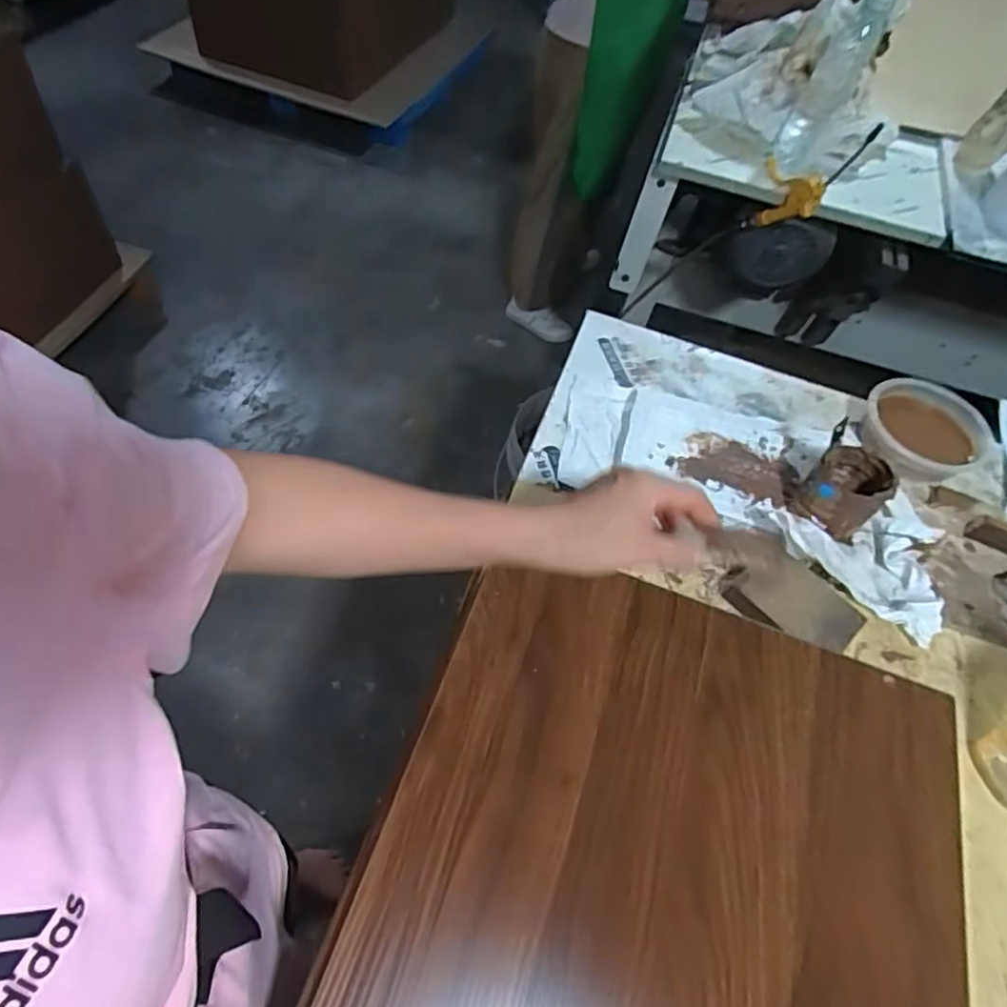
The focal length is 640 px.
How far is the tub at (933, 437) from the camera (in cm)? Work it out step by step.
Opposite edges: (860, 433), (990, 433)
True size parallel to the image plane ≈ 14.4 cm
Apparent size = 990 - 860 = 130 px
Depth = focal length × true size / apparent size = 640 × 14.4 / 130 = 70.9 cm
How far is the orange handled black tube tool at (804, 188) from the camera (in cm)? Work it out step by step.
Opposite edges: (743, 229), (884, 125)
True size parallel to the image plane ≈ 25.9 cm
Apparent size = √((884 - 743)² + (229 - 125)²) = 175 px
Depth = focal length × true size / apparent size = 640 × 25.9 / 175 = 94.7 cm
